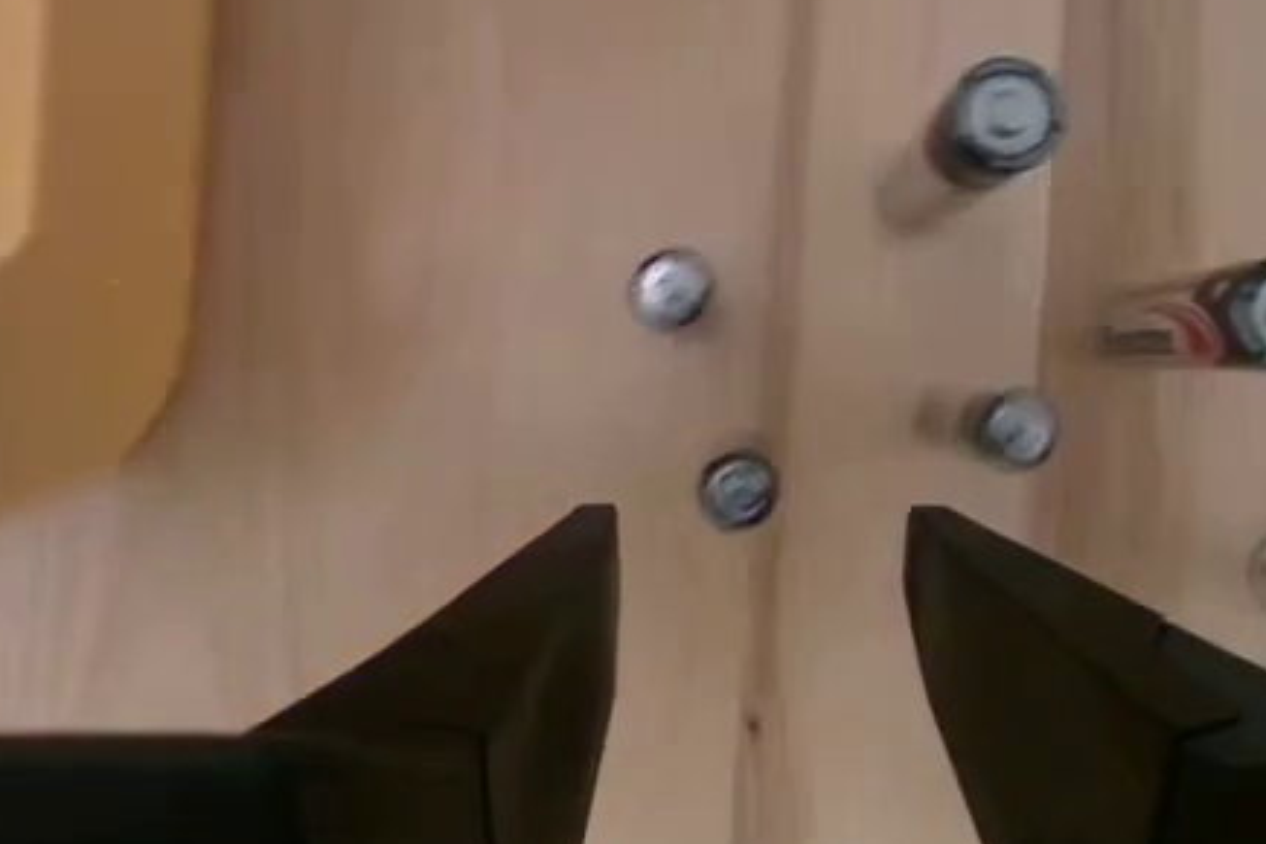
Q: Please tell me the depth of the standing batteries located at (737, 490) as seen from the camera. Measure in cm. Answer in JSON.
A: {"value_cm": 16.1}
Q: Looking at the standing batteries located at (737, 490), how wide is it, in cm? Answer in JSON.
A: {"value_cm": 1.4}
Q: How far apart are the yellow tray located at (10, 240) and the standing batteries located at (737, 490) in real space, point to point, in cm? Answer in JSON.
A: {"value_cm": 11.0}
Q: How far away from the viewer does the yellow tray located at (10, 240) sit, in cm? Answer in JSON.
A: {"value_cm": 11.9}
